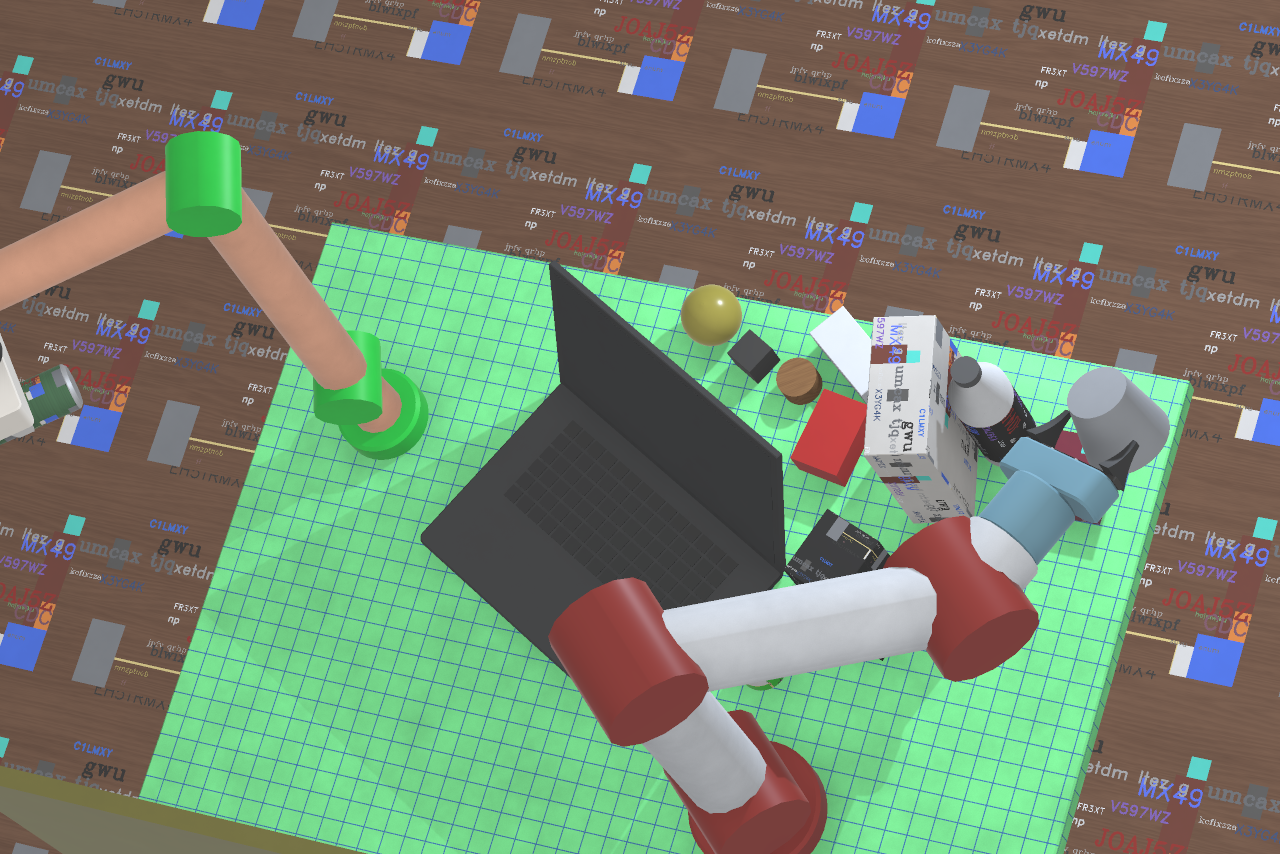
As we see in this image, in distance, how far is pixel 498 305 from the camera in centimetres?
532.2

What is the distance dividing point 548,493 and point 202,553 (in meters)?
1.113

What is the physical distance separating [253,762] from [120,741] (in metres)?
0.972

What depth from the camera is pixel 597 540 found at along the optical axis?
5171 mm

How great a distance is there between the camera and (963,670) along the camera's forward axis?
4638mm

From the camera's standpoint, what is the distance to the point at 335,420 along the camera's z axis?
520.2 centimetres

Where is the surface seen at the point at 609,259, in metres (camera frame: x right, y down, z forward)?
(-0.039, -0.216, 6.189)

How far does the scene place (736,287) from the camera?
6.121 metres

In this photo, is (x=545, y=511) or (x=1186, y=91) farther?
(x=1186, y=91)

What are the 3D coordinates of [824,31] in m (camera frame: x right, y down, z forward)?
(0.238, -0.511, 6.213)

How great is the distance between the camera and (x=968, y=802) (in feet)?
16.259

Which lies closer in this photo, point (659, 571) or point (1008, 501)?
point (1008, 501)

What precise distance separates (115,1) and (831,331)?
68.78 inches

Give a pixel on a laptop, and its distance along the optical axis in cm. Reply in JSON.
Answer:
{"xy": [616, 485], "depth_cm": 518.8}

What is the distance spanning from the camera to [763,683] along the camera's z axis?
5.042 m

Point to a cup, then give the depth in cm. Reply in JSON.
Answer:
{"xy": [1116, 417], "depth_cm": 466.2}

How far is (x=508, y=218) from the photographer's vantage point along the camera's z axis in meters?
6.255

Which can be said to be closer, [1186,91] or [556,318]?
[556,318]

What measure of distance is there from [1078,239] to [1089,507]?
1.413 m
